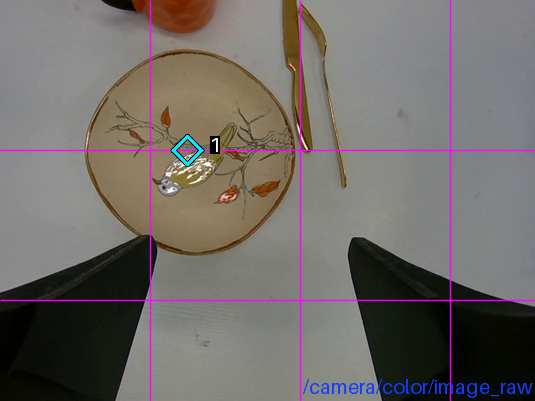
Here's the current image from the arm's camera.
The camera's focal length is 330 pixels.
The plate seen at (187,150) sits 21.7 cm from the gripper's fingertips.
